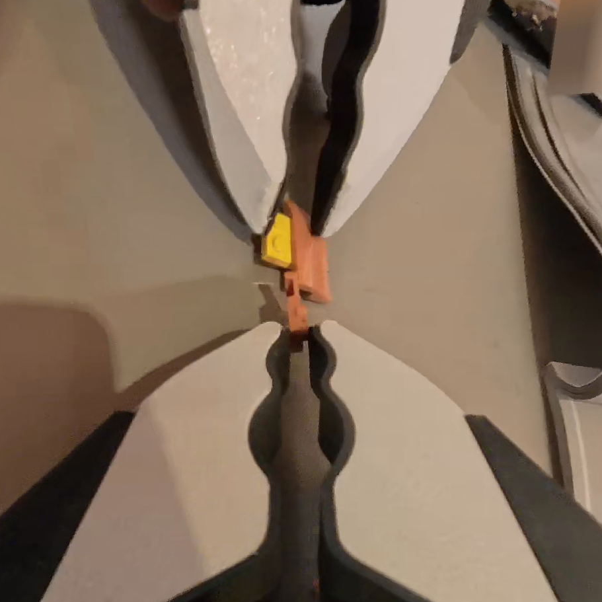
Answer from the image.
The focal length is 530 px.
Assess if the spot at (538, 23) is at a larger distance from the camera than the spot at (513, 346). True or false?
true
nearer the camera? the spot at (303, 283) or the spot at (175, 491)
spot at (175, 491)
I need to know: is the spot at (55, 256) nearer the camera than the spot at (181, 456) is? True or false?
false
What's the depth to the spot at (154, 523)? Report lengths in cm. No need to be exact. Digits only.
7
